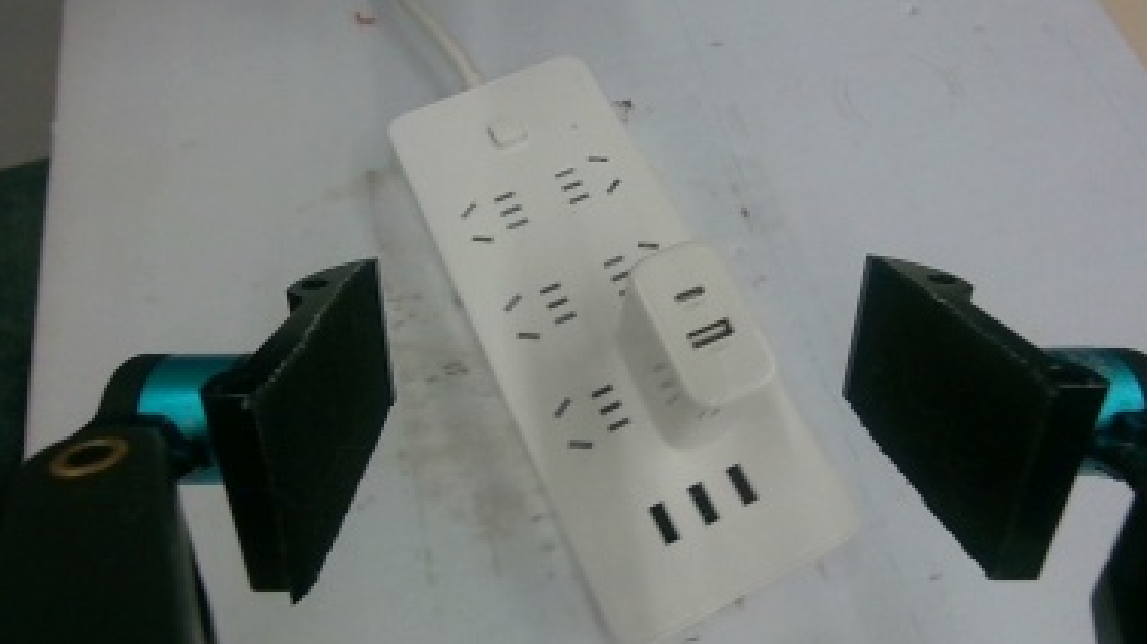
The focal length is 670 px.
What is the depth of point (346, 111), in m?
0.304
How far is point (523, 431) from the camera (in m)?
0.219
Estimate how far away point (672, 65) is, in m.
0.313
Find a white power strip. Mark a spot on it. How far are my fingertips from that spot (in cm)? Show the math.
Where the fingertips would meet: pixel (619, 377), depth ≈ 11.2 cm
White power strip: pixel (700, 499), depth ≈ 20.9 cm
Forward = object depth - fingertip depth = 20.9 - 11.2 = 9.7 cm
Right of the fingertips ≈ 3.3 cm
Down from the fingertips ≈ 4.4 cm
Straight-line distance = sqrt(forward^2 + right^2 + down^2) = sqrt(9.7^2 + 3.3^2 + 4.4^2) = 11.2 cm
